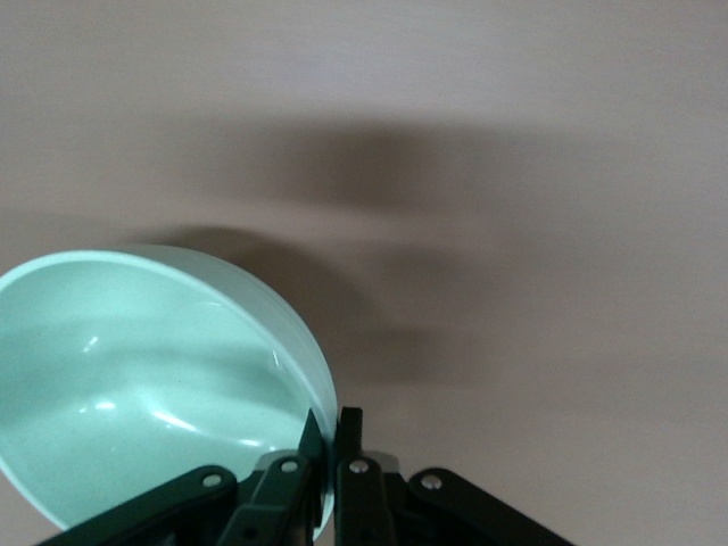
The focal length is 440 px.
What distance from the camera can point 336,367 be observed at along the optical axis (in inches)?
8.19

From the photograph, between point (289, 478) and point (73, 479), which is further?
point (73, 479)

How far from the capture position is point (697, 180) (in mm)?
172

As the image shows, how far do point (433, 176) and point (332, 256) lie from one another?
54mm

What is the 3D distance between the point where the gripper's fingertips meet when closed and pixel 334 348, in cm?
4.8

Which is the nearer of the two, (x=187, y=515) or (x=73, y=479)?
(x=187, y=515)

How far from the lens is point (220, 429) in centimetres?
19.2

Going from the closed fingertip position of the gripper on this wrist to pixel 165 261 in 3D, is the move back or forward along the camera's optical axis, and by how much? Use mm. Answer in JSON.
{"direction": "back", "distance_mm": 31}

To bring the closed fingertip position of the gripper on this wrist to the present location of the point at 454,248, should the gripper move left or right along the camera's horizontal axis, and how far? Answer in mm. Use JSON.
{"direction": "right", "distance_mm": 48}

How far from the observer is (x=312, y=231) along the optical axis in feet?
0.61

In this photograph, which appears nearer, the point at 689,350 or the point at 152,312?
the point at 152,312

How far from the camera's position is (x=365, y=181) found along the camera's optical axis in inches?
7.02

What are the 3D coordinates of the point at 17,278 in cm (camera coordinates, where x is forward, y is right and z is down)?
(13.7, -11.0, 0.1)

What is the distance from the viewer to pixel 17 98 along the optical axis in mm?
173

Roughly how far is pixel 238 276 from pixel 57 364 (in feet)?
0.28

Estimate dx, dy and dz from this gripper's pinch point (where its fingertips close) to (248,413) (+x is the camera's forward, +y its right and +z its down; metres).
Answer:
(0.026, -0.040, 0.000)

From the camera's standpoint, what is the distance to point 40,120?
0.17m

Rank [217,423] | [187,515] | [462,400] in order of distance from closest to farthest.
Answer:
[187,515]
[217,423]
[462,400]

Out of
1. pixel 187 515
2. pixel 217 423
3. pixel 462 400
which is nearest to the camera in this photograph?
pixel 187 515

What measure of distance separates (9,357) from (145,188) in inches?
3.13

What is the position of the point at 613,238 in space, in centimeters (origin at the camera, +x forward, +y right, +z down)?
(18.2, 10.3, -1.5)

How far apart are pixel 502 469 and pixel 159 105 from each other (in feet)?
0.76

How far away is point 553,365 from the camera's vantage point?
0.20 metres

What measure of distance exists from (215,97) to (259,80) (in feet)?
0.06

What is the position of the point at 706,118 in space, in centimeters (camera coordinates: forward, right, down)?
(16.5, 12.8, -5.9)

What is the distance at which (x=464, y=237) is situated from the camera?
0.18 meters

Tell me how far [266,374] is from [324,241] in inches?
2.40
